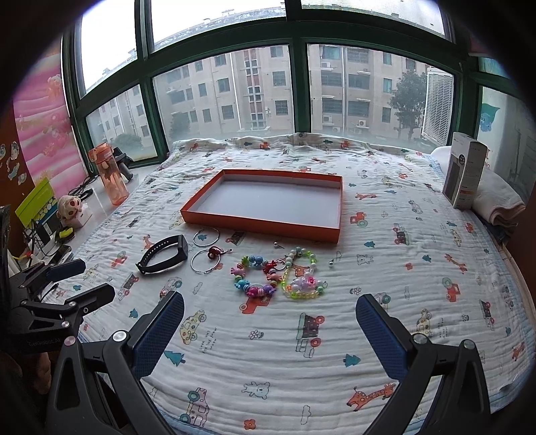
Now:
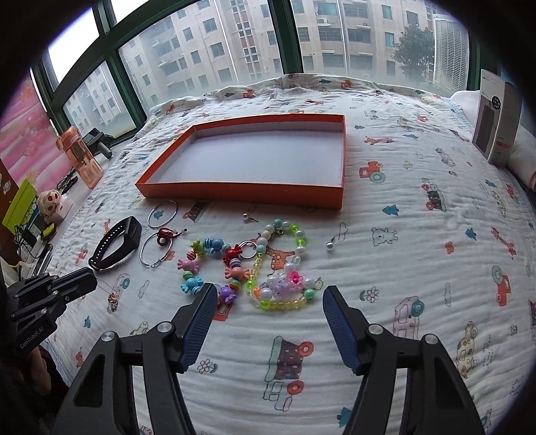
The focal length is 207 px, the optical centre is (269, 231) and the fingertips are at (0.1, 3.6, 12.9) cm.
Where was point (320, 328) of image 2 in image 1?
[327, 308]
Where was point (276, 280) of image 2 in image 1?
[300, 281]
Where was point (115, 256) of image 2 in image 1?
[165, 263]
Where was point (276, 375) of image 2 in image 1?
[303, 335]
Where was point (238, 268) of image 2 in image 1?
[275, 274]
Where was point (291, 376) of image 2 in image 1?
[312, 335]
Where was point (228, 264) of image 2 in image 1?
[267, 272]
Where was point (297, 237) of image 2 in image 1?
[310, 258]
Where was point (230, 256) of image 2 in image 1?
[269, 267]
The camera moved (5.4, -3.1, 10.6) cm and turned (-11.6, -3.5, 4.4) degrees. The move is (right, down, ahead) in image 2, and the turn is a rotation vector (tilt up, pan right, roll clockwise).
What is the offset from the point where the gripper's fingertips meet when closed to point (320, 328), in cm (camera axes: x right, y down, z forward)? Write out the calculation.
Match in image 1: (327, 308)
Lens distortion: large, but it mostly cancels out here
With the camera's turn undone = (327, 308) rotated by (11.6, 3.5, -4.4) degrees = (342, 259)
Parallax in y = 259 - 328 = -69 px
Pixels from centre = 259 - 231 = 28 px
Depth = (focal length * move down - pixels from centre * move ahead) / parallax = (207 * (-3.1) - 28 * 10.6) / (-69) = (-641.7 - 296.8) / (-69) = -938.5 / (-69) = 13.6 cm
Right of the camera: about 3.8 cm
Down from the camera: about 7.1 cm
Offset = (right, down, depth) - fingertips = (3.8, 7.1, 13.6) - (0.1, 3.6, 12.9) = (3.7, 3.5, 0.7) cm
Between the fingers? no
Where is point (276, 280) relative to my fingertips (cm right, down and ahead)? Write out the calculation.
Match in image 1: (300, 281)
Lens distortion: small
With the camera's turn undone = (300, 281) rotated by (11.6, 3.5, -4.4) degrees = (314, 236)
Parallax in y = 236 - 280 = -44 px
Pixels from centre = 236 - 231 = 5 px
Depth = (focal length * move down - pixels from centre * move ahead) / parallax = (207 * (-3.1) - 5 * 10.6) / (-44) = (-641.7 - 53) / (-44) = -694.7 / (-44) = 15.8 cm
Right of the camera = (x - centre x) * depth / focal length = (276 - 269) * 15.8 / 207 = 0.5 cm
Down from the camera = (y - centre y) * depth / focal length = (280 - 231) * 15.8 / 207 = 3.7 cm
Offset = (right, down, depth) - fingertips = (0.5, 3.7, 15.8) - (0.1, 3.6, 12.9) = (0.4, 0.1, 2.9) cm
Between the fingers? no
